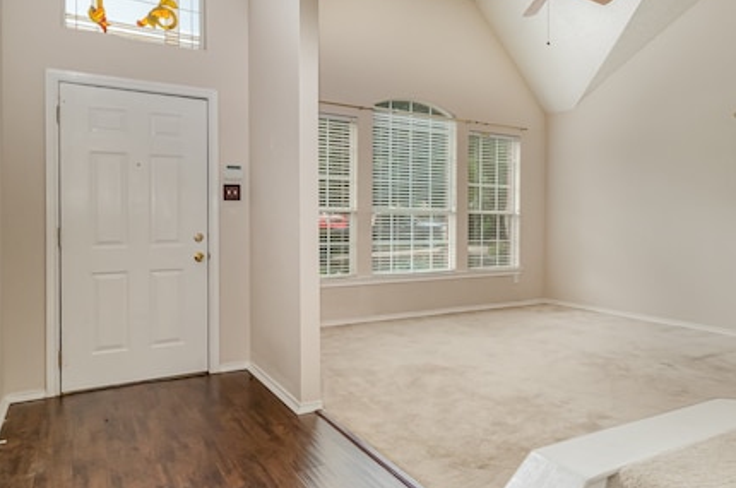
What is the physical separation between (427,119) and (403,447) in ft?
14.8

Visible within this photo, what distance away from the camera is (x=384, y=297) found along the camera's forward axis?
6.16m

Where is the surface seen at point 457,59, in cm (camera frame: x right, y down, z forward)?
(116, -237, 651)

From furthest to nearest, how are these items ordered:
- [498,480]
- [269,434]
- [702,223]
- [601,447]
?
1. [702,223]
2. [269,434]
3. [498,480]
4. [601,447]

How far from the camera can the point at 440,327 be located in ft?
18.6

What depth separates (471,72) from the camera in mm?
6618

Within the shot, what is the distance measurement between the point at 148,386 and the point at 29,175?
160 centimetres

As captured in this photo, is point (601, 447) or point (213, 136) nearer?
point (601, 447)

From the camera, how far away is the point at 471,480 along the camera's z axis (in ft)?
7.68

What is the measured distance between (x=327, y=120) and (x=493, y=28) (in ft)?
9.11

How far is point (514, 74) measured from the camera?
694 centimetres

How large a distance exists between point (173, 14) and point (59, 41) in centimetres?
80

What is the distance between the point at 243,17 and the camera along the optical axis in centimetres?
405

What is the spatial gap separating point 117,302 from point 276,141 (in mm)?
1594

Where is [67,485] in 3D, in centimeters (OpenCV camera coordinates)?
(-133, 107, 245)

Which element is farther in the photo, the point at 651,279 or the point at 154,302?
the point at 651,279

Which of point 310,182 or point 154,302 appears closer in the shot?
point 310,182

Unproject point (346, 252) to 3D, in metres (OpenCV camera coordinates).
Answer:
(-0.23, 0.09, 5.97)

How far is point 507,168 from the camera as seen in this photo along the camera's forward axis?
23.2 feet

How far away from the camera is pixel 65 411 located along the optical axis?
3.34 meters

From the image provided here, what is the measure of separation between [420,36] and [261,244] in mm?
3722

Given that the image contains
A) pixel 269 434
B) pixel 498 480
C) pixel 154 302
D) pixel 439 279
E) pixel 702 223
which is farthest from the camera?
pixel 439 279

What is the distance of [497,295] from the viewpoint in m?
6.97
